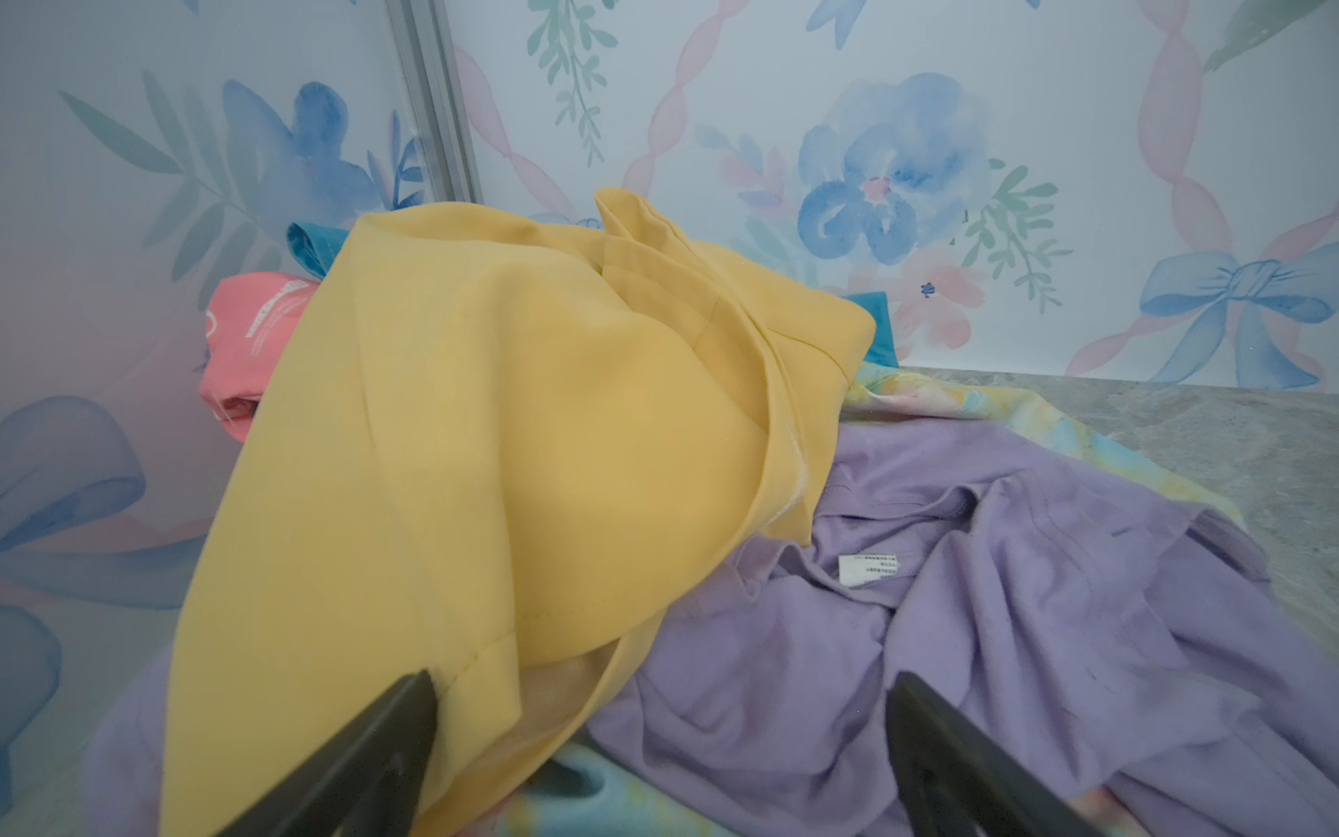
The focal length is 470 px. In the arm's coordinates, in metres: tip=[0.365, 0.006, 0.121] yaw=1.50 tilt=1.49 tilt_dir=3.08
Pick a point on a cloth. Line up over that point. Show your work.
Cloth: pixel (1071, 602)
Going straight down, the gripper lands at: (662, 825)
Offset right in the picture: about 0.166 m
Offset up in the picture: about 0.072 m
Picture right, in the arm's axes = (cos(yaw), sin(yaw)) = (cos(1.50), sin(1.50)) = (0.071, 0.997)
Picture up, in the arm's axes = (-sin(yaw), cos(yaw)) = (-0.997, 0.071)
Move = offset right * picture right + offset up * picture up = 0.166 * (0.071, 0.997) + 0.072 * (-0.997, 0.071) = (-0.060, 0.171) m
Goal = tip + move = (0.365, 0.006) + (-0.060, 0.171) = (0.305, 0.177) m
Length of the move = sqrt((-0.060)^2 + 0.171^2) = 0.181 m
Already lined up (within 0.02 m)? 0.181 >= 0.02, so no
